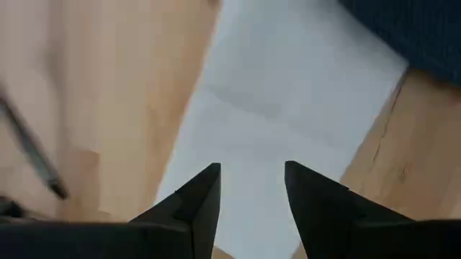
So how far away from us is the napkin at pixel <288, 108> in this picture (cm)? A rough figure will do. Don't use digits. eighteen centimetres
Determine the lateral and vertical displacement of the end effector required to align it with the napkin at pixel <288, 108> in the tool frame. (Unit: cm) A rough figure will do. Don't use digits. right by three centimetres and up by one centimetre
